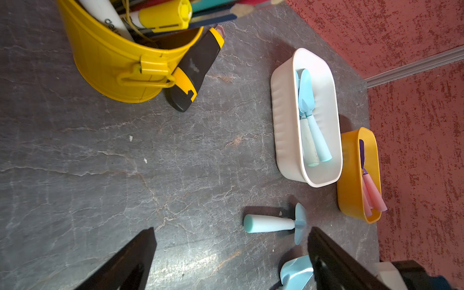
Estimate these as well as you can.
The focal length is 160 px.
Q1. To bring the white storage box at (319, 175) to the white marker at (112, 19), should the robot move it toward the left or the right side of the image?
Options: right | left
A1. left

Q2. Thinking about the white storage box at (319, 175), would the white marker at (112, 19) need to go farther away from the camera or closer to the camera to end up in the same spot?
Options: closer | farther
A2. farther

Q3. The white marker at (112, 19) won't move. To reach it, does the white storage box at (319, 175) go up or down in the image?
Options: down | up
A3. up

